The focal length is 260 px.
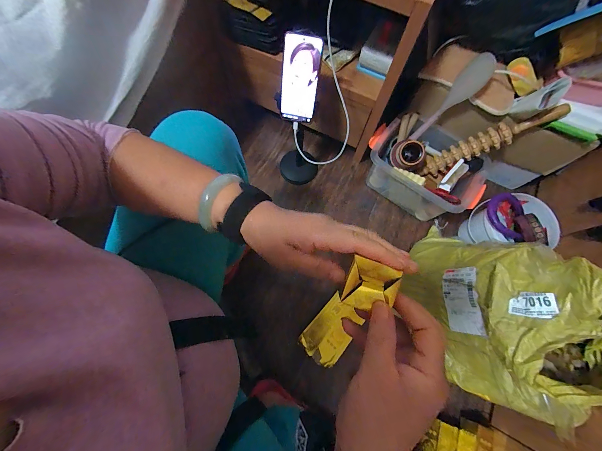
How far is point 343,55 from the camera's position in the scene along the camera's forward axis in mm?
612

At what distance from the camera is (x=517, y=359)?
0.343m

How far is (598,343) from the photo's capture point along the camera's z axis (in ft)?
1.343

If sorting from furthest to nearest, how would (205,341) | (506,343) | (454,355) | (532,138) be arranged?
(532,138)
(454,355)
(506,343)
(205,341)

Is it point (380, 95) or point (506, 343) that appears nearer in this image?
point (506, 343)

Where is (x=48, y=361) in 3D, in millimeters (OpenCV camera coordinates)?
(-152, 82, 155)

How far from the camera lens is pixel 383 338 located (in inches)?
7.58

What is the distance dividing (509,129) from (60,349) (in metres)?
0.797

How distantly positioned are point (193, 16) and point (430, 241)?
782 millimetres

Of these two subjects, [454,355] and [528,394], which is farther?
[454,355]

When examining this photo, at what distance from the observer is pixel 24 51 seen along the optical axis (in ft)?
1.179

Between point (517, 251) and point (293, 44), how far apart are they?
0.555 meters

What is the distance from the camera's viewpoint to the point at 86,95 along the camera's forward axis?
0.410m

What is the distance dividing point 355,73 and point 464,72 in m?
0.237

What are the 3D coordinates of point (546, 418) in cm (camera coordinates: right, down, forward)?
(39.0, 30.8, 40.8)

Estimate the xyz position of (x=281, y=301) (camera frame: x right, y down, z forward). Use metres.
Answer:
(-0.052, 0.206, 0.696)

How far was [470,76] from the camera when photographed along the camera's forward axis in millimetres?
563

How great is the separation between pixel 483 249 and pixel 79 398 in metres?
0.626

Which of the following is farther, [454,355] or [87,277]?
[454,355]

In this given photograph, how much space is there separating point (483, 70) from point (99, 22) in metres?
0.720

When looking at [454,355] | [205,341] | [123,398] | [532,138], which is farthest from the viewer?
[532,138]

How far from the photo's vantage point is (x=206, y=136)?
1.184 feet

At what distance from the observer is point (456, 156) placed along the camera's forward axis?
639mm
